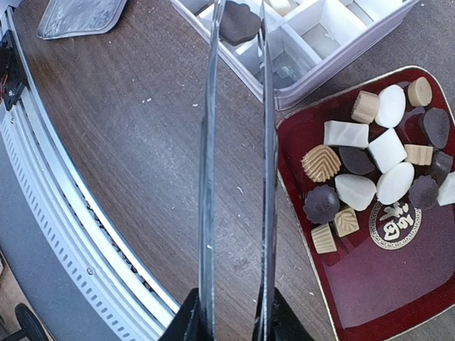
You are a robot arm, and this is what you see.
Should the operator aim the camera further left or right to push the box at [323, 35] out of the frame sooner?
left
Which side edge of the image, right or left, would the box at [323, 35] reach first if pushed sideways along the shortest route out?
right
